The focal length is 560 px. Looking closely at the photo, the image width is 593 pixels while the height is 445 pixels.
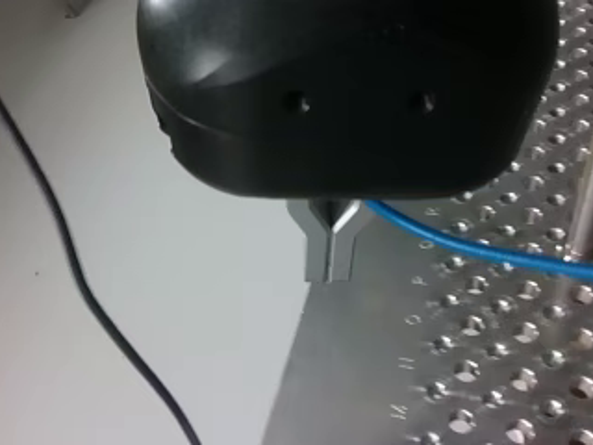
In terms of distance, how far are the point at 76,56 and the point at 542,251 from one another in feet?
6.217

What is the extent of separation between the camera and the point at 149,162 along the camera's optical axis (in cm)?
142.6

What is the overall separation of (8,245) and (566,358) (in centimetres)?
136.4

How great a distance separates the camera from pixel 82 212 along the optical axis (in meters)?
1.359

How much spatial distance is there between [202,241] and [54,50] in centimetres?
113.7

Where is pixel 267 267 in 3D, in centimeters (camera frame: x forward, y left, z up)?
(110.7, 5.7, -9.0)

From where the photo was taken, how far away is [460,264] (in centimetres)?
25.2

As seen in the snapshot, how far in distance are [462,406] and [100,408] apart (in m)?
0.923

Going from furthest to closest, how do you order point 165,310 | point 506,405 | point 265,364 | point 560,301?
point 165,310 → point 265,364 → point 560,301 → point 506,405

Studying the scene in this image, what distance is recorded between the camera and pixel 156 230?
1254 mm

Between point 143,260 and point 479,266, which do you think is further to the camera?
point 143,260

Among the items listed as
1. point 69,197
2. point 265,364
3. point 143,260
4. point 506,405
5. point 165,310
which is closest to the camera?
point 506,405

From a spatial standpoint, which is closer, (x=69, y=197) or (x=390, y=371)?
(x=390, y=371)

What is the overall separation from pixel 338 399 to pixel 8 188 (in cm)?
148.2

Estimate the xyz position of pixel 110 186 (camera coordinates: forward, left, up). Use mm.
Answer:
(1399, 464, 90)

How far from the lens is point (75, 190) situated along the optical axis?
142.4 centimetres

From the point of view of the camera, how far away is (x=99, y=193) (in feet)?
4.564

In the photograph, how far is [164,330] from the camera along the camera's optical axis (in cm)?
107.0

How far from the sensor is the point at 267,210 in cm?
120.8

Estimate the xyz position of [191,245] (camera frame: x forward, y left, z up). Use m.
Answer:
(1.200, 0.224, -0.050)

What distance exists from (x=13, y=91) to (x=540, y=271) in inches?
75.03

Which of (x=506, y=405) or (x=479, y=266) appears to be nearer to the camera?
(x=506, y=405)

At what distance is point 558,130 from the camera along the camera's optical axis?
28.8 cm
